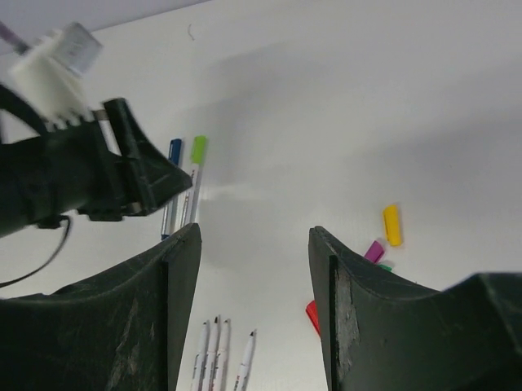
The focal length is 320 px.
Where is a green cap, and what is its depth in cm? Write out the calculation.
Position in the image: (200, 140)
Edges: (195, 163), (201, 135)
Size in the image = √((201 − 195)² + (163 − 135)²) = 29 px
Real size ≈ 3.9 cm
Distance = focal length × real size ÷ size in the image = 320 × 3.9 ÷ 29 = 43.0 cm
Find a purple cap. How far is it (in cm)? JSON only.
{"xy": [376, 250], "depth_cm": 32.2}
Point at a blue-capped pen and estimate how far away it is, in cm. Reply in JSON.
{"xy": [174, 150], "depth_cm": 43.4}
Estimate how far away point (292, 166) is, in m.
0.385
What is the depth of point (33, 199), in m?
0.215
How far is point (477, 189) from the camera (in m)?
0.318
